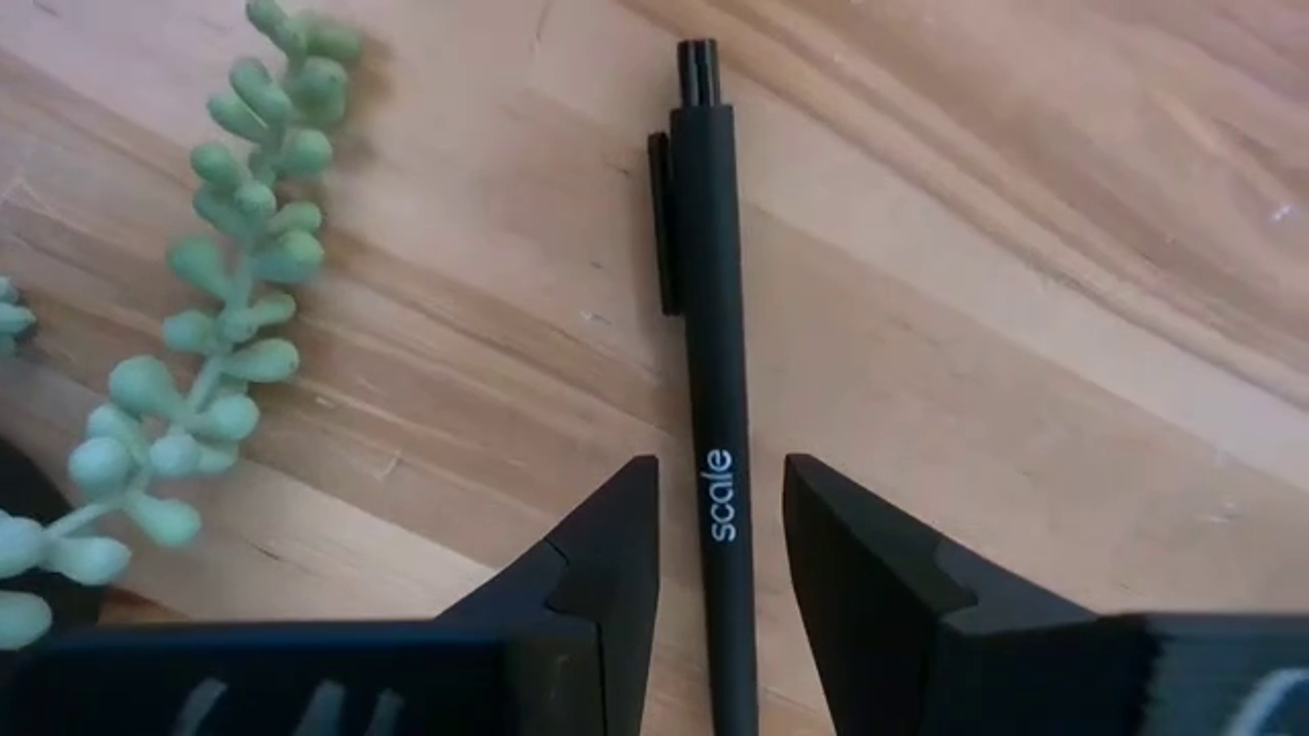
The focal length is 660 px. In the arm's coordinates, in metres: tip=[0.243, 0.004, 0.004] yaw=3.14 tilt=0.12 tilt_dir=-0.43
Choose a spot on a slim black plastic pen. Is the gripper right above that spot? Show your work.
Slim black plastic pen: at (710, 348)
Going straight down, the gripper lands at: (732, 462)
Error right in the image ≈ -0.005 m
Error up in the image ≈ 0.020 m
Image right, in the arm's axes = (cos(yaw), sin(yaw)) = (cos(3.14), sin(3.14)) = (-1.000, 0.002)
Image up, in the arm's axes = (-sin(yaw), cos(yaw)) = (-0.002, -1.000)
Move = error right × image right + error up × image up = -0.005 × (-1.000, 0.002) + 0.020 × (-0.002, -1.000) = (0.005, -0.020) m
Target = tip + move = (0.243, 0.004) + (0.005, -0.020) = (0.248, -0.016) m
Length of the move = √(0.005² + (-0.020)²) = 0.021 m
Lined up (within 0.02 m)? 0.021 ≥ 0.02, so no
